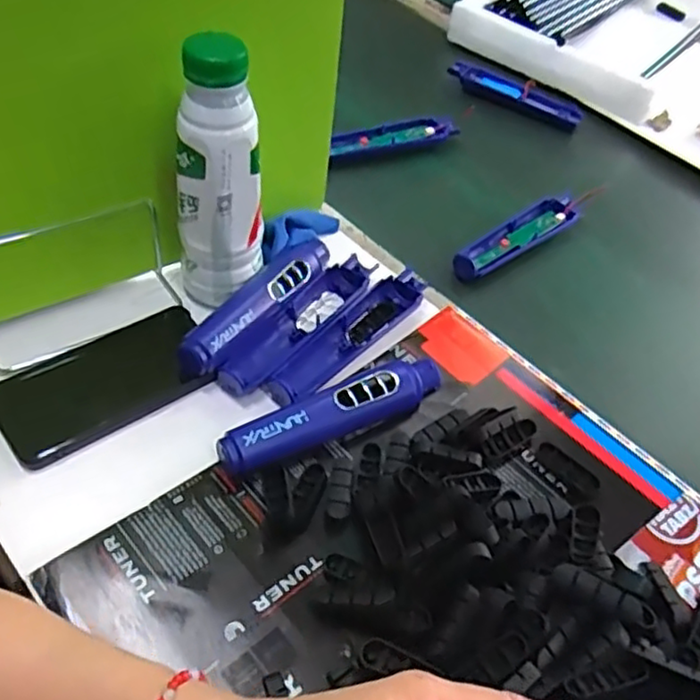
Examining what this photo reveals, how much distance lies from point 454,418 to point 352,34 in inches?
31.94

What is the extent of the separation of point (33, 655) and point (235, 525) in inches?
5.86

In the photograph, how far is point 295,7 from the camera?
476 mm

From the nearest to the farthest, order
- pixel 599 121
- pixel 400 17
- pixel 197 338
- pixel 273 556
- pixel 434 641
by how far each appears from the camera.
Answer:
pixel 434 641 < pixel 273 556 < pixel 197 338 < pixel 599 121 < pixel 400 17

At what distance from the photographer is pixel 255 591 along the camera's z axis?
1.307 feet

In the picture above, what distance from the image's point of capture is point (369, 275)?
0.571m

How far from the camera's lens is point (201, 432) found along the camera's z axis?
467 mm

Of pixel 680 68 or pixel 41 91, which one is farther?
pixel 680 68

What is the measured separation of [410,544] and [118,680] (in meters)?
0.184

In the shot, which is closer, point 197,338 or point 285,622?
point 285,622

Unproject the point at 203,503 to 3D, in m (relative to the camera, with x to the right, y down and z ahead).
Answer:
(-0.095, 0.099, 0.433)

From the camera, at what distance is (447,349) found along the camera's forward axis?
0.540 m

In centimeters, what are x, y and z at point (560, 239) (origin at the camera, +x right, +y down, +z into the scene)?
(20.5, -10.7, 67.0)

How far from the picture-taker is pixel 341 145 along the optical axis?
723 mm

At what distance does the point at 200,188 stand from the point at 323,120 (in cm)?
16.3

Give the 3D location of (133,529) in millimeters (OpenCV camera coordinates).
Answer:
(-134, 111, 412)

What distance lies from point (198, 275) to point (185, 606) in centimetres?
25.5

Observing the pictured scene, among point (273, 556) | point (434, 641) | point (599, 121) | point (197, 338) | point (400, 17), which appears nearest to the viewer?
point (434, 641)

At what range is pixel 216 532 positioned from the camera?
0.422m

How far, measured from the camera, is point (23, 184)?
455 millimetres

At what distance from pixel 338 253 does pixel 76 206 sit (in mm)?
232

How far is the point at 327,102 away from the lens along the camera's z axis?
1.873ft
